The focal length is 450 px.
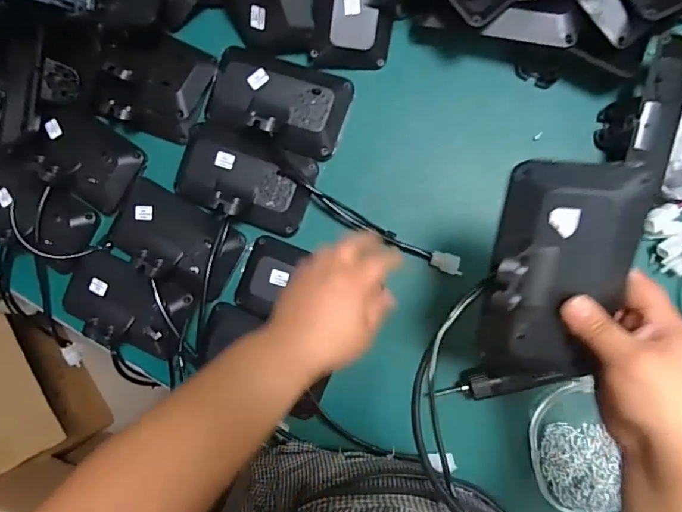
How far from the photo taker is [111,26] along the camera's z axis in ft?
1.700

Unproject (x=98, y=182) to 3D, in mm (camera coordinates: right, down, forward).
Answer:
(-299, -89, 541)

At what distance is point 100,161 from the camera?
0.540m

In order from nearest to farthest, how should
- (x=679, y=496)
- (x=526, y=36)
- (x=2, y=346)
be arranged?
(x=679, y=496) → (x=526, y=36) → (x=2, y=346)

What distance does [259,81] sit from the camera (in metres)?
0.518

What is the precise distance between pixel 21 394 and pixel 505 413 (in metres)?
1.123

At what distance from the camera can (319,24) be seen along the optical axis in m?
0.507

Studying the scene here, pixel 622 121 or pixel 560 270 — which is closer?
pixel 560 270

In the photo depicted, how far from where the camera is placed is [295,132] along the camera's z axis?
0.516 metres

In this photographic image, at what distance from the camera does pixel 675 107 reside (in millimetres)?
512

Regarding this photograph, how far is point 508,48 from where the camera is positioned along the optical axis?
1.744 ft

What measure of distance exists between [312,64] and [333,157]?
0.357 ft

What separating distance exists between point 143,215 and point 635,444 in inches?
20.02

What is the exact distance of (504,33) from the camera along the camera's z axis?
0.494 metres

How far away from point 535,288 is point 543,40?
286 millimetres

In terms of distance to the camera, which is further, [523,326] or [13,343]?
[13,343]

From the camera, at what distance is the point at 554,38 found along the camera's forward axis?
1.601 feet

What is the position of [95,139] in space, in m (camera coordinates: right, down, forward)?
(-0.300, -0.141, 0.539)

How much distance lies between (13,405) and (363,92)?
3.618 ft

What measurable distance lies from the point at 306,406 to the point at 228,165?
295mm

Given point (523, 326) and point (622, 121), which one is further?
point (622, 121)

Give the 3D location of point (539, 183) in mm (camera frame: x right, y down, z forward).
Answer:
(135, -48, 336)

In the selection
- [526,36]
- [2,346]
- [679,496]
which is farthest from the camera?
[2,346]
